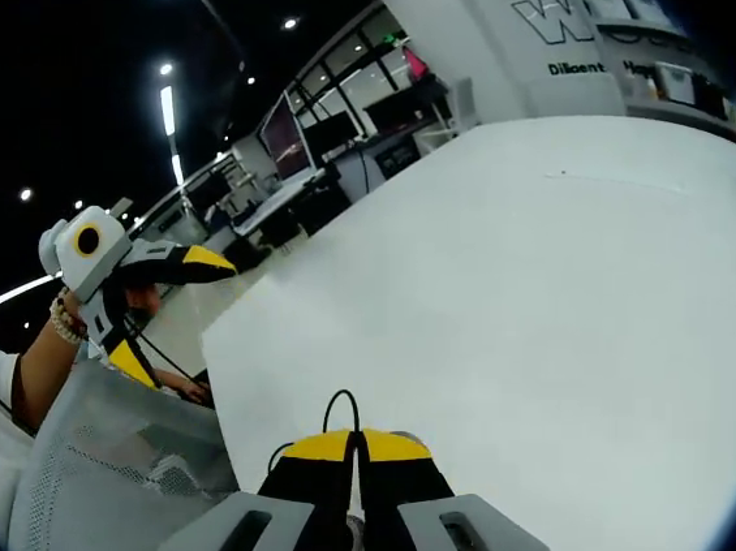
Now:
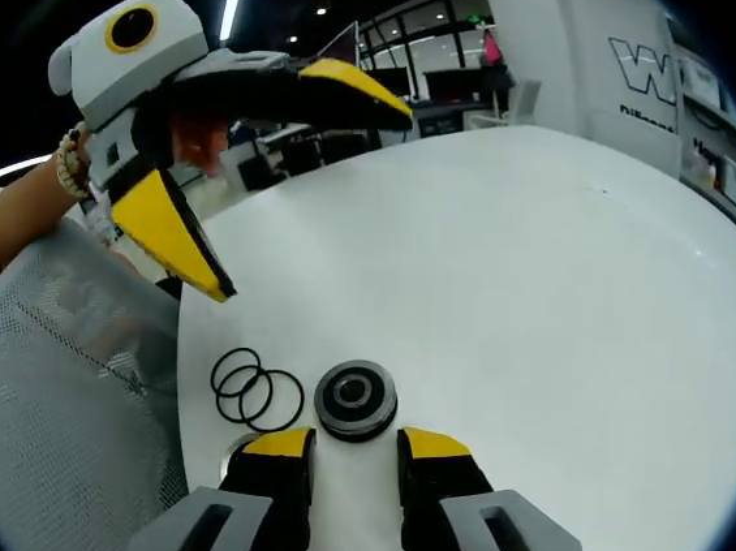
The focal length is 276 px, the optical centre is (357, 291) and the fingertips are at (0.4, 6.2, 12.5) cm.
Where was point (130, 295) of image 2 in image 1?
[166, 415]
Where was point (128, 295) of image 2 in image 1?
[163, 415]
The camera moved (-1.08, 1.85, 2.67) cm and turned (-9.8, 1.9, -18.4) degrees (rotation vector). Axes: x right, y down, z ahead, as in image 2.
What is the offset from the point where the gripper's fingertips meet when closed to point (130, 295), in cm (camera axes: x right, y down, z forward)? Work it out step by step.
Match in image 1: (166, 415)
Lens distortion: too large to triangulate
Depth ≈ 21.9 cm
Right of the camera ≈ -23.8 cm
Down from the camera ≈ 0.3 cm
From the fingertips = (right, down, depth) − fingertips = (-23.8, 0.3, 21.9) − (0.4, 6.2, 12.5) = (-24.2, -5.9, 9.4) cm
Between the fingers? no
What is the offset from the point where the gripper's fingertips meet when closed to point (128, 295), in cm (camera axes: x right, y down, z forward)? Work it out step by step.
Match in image 1: (163, 415)
Lens distortion: too large to triangulate
Depth ≈ 21.5 cm
Right of the camera ≈ -23.9 cm
Down from the camera ≈ 0.3 cm
From the fingertips = (right, down, depth) − fingertips = (-23.9, 0.3, 21.5) − (0.4, 6.2, 12.5) = (-24.3, -5.9, 9.0) cm
Between the fingers? no
